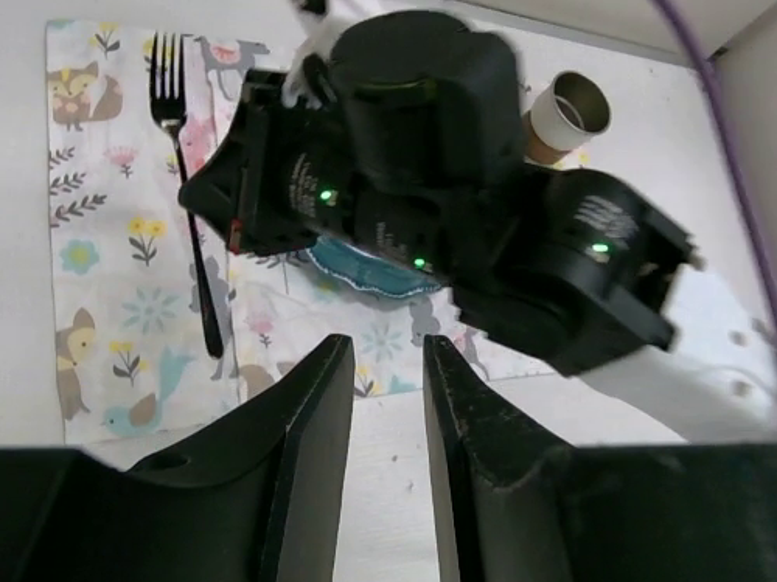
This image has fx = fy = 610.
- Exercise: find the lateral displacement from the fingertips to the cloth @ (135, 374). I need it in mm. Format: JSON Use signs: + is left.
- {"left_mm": 196}
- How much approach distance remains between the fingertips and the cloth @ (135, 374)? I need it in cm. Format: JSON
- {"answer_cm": 14.6}
